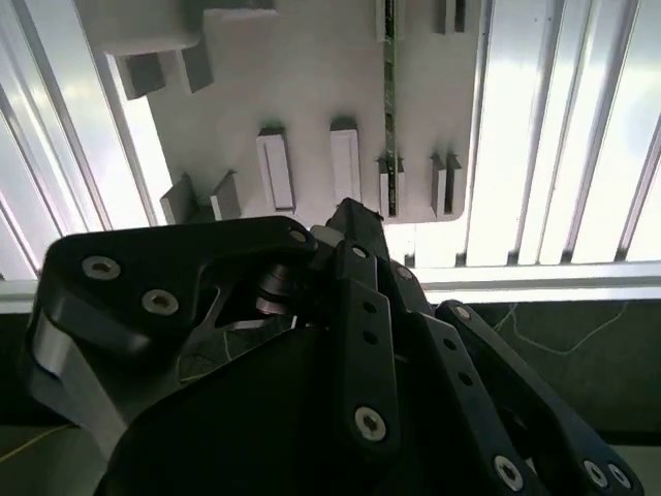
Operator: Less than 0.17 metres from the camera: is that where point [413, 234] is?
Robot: no
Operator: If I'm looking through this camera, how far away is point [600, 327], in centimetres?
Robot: roughly 138.1 centimetres
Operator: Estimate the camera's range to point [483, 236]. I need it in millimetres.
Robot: roughly 311 millimetres
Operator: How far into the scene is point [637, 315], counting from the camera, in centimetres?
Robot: roughly 135.0 centimetres
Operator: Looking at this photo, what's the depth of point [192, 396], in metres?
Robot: roughly 0.065 metres
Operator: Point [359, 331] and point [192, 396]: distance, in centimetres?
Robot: roughly 3.5 centimetres
